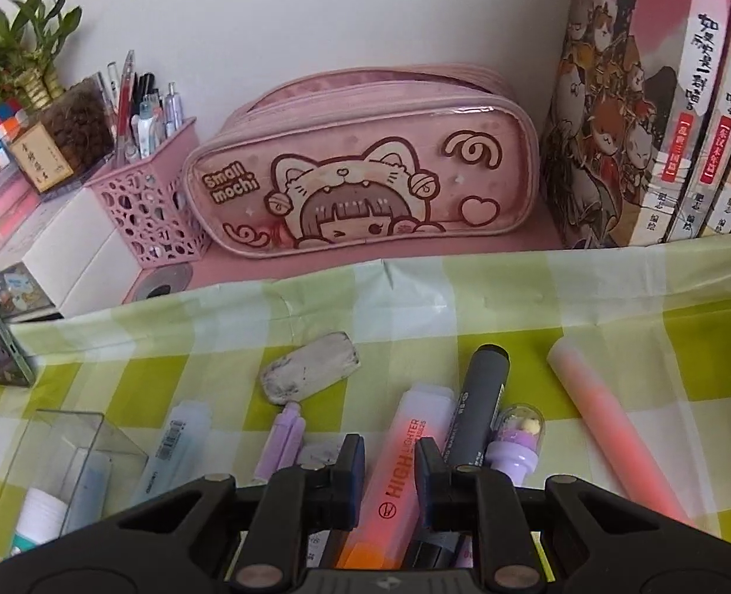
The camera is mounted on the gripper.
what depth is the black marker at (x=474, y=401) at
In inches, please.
The black marker at (x=474, y=401) sits about 6.8 in away.
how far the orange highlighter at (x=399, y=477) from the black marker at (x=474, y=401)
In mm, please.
Estimated: 44 mm.
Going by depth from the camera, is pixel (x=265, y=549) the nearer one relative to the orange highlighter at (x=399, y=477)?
yes
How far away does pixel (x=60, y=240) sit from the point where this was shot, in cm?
I'd estimate 26.1 cm.
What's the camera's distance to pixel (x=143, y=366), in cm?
I'd estimate 26.3 cm.
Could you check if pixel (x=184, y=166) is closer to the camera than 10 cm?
no
